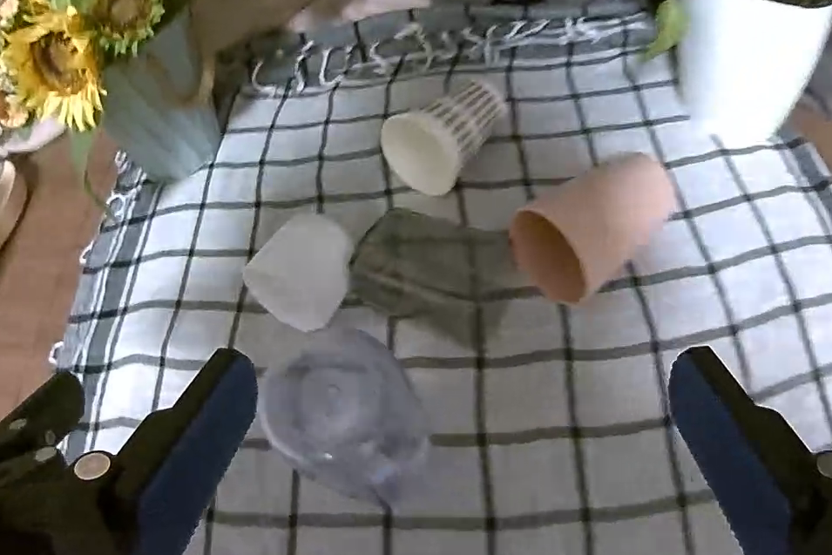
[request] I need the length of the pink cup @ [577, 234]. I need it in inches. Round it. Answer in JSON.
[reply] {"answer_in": 5}
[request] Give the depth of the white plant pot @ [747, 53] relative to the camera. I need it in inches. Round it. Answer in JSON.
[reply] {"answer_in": 14}
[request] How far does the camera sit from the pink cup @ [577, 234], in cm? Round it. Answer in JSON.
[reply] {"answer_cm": 31}
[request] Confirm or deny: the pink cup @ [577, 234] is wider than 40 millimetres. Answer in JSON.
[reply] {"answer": true}
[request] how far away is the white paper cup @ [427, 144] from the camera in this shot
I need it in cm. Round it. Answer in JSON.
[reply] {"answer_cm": 41}
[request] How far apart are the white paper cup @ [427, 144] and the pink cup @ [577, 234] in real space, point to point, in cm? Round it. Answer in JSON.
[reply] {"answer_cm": 15}
